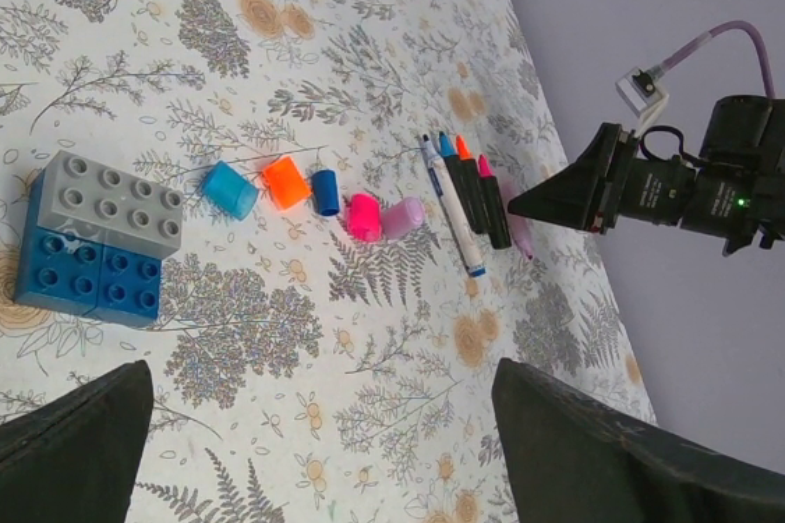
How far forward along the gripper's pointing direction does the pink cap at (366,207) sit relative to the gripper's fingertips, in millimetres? ~264 millimetres.
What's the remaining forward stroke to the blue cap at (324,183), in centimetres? ~26.1 centimetres.
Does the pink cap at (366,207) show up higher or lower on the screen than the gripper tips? Higher.
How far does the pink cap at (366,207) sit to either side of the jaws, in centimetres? 2.6 centimetres to the right.
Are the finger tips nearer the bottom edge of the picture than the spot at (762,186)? Yes.
